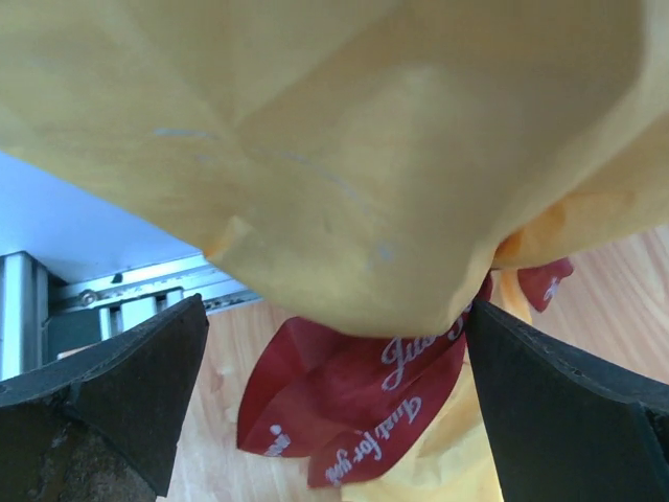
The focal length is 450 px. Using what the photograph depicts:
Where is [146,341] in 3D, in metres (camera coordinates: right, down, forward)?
(-0.043, 0.021, 0.103)

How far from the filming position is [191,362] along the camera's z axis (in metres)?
0.134

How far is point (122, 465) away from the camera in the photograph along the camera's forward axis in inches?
3.61

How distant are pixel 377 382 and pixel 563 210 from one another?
2.90 inches

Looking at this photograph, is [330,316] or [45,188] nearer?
[330,316]

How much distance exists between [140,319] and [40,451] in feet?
0.786

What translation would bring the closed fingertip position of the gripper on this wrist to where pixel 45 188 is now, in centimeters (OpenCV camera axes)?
(-15.7, -5.3, 9.5)

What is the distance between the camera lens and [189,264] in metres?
0.319

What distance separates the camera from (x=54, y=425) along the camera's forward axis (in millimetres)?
69

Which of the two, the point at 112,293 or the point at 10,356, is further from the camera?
the point at 112,293

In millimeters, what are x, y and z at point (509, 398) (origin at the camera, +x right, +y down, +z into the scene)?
(44, 37, 112)

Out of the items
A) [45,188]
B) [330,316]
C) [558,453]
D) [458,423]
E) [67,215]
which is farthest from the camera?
[67,215]

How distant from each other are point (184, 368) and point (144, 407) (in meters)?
0.027

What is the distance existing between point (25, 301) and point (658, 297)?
401mm

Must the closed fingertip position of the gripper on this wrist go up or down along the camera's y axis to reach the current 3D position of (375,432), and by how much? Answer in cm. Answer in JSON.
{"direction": "down", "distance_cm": 4.1}

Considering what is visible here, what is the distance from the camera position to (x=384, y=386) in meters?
0.140

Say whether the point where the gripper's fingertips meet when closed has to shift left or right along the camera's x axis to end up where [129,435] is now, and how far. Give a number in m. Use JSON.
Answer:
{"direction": "left", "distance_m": 0.043}

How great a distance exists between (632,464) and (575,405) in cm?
1.6

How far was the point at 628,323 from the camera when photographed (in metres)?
0.277

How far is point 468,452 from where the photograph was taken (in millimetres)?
181

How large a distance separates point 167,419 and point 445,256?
0.081 metres

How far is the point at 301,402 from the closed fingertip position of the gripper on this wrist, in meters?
0.037

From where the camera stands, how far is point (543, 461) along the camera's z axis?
93mm

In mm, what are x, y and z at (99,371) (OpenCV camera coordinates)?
(-44, 23, 85)

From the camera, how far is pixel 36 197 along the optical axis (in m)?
0.247

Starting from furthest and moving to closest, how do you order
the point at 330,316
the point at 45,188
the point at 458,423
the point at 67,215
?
the point at 67,215
the point at 45,188
the point at 458,423
the point at 330,316

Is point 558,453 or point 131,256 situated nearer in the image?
point 558,453
